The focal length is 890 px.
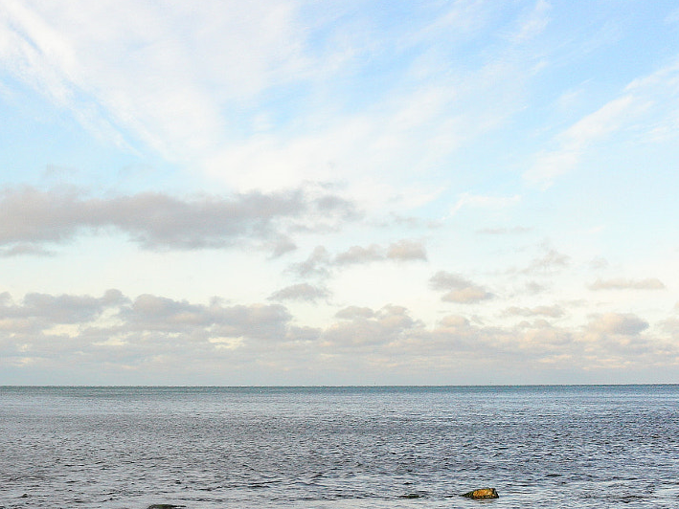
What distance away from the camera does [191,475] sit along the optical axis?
50.1 meters

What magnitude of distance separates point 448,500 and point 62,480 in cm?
2022

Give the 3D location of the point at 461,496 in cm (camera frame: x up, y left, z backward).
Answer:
(-1068, -521, -4148)

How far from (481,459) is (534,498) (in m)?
19.2

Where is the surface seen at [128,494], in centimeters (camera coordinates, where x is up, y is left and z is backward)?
(-1109, 985, -4151)

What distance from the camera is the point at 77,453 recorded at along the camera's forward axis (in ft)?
208

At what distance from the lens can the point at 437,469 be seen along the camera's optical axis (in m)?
53.9

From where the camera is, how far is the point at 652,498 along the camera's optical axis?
41.9m

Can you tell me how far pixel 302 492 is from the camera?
42.8 m

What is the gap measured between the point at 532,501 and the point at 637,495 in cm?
592

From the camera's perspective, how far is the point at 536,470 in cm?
5389

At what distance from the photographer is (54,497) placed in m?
39.9

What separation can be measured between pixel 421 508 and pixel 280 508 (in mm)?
5782

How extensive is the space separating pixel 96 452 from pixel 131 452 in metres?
2.59

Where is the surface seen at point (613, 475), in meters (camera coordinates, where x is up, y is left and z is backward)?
(-11.97, -14.65, -51.71)

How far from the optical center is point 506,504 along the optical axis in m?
39.3

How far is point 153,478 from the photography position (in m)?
47.9
